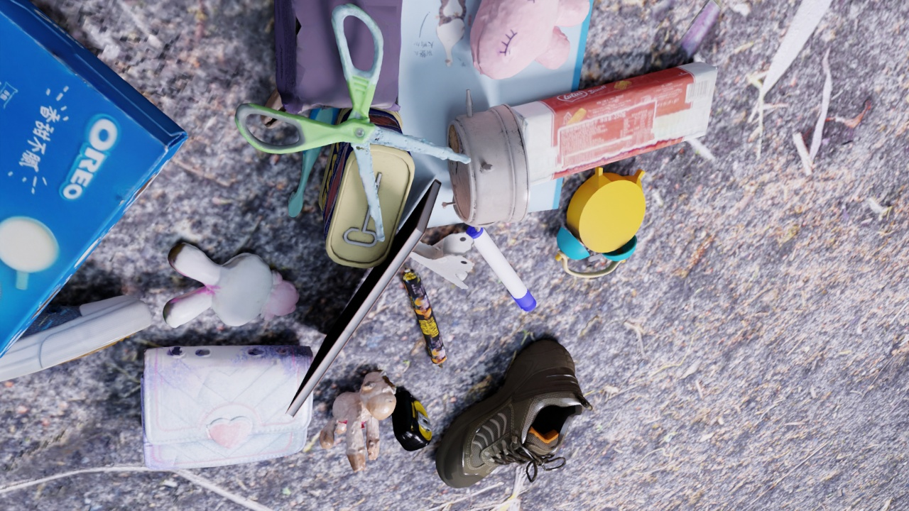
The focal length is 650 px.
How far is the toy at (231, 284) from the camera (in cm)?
59.6
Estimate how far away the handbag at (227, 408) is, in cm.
64.9
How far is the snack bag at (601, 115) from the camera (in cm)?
63.4
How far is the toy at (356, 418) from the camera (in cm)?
73.6
